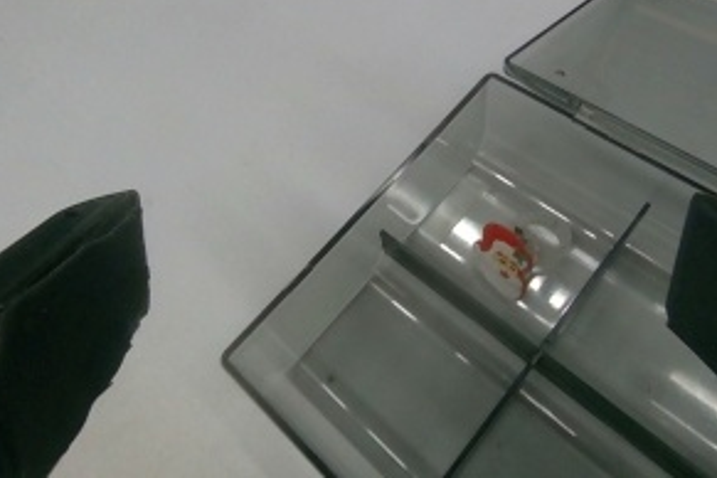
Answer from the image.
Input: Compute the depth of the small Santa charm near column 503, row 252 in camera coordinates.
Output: Approximately 18.4 cm.
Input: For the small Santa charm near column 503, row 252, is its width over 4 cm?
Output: No.
